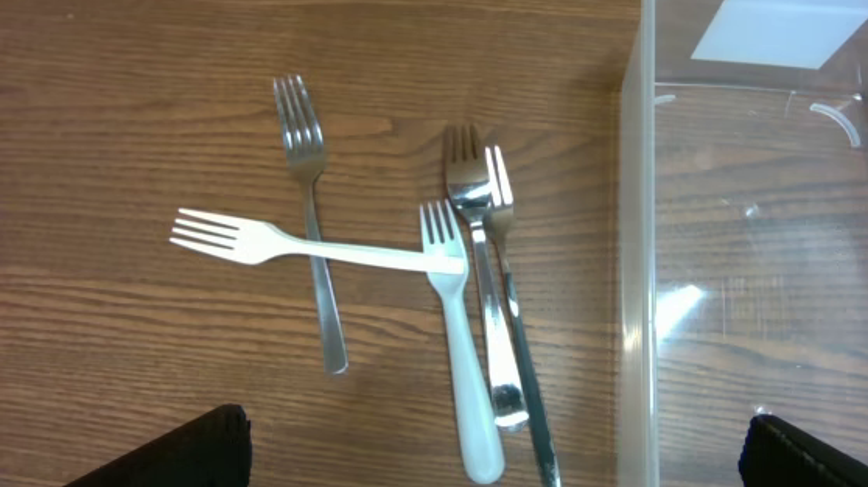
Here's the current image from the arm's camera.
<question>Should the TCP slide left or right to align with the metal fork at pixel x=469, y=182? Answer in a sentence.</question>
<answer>Horizontally, the metal fork at pixel x=469, y=182 is offset from the gripper to the left.</answer>
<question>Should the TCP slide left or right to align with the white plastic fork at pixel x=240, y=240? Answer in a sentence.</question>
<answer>Horizontally, the white plastic fork at pixel x=240, y=240 is offset from the gripper to the left.</answer>
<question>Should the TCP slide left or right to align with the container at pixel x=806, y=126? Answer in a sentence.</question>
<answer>Horizontally, the container at pixel x=806, y=126 is offset from the gripper to the right.</answer>
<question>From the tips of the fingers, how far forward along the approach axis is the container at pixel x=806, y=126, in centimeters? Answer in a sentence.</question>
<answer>Looking down the gripper's axis, the fingertips are behind the container at pixel x=806, y=126 by 26.1 cm.</answer>
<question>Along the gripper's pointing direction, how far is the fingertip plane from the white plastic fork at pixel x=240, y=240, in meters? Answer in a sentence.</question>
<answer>For the fingertips to be even with the white plastic fork at pixel x=240, y=240, the arm must advance 0.206 m.</answer>
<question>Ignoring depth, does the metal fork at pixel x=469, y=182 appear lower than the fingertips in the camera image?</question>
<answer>No.</answer>
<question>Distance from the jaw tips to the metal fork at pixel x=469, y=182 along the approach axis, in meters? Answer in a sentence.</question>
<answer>The remaining forward travel before the fingers are even with the metal fork at pixel x=469, y=182 is 0.224 m.</answer>
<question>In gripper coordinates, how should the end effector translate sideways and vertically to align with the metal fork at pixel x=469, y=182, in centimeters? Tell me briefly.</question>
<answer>The gripper should go 1.8 cm left and 2.5 cm down.</answer>
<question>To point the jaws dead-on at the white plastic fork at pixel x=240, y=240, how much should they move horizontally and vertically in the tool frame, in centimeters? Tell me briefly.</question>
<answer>You'd move 15.7 cm left and 5.6 cm down.</answer>
